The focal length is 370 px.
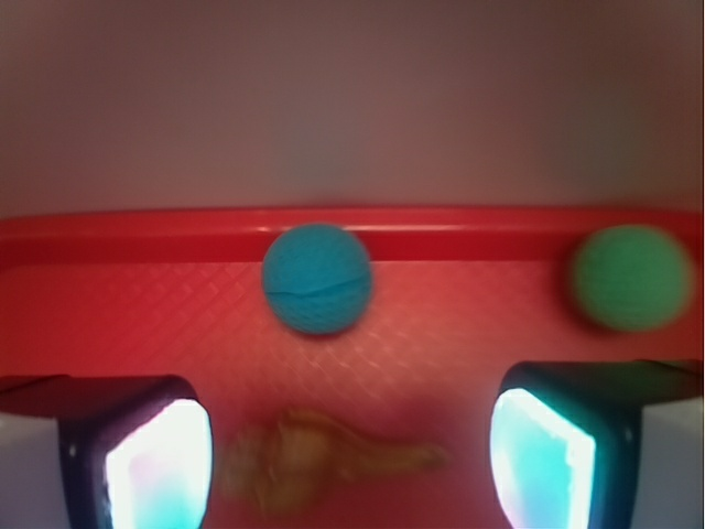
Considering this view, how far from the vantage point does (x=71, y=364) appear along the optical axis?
16.8cm

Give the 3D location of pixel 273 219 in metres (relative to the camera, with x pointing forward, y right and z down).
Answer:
(0.176, -0.030, -0.024)

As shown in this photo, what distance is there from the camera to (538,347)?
16.4 centimetres

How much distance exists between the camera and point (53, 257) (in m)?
0.182

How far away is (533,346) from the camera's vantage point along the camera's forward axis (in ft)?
0.539

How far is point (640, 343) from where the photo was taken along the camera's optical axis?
6.36 inches

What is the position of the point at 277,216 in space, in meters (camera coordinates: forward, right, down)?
(0.177, -0.028, -0.026)

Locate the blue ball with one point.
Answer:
[317,277]

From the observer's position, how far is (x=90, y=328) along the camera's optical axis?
17.3cm

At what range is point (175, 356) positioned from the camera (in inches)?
6.58

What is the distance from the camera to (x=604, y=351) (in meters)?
0.162
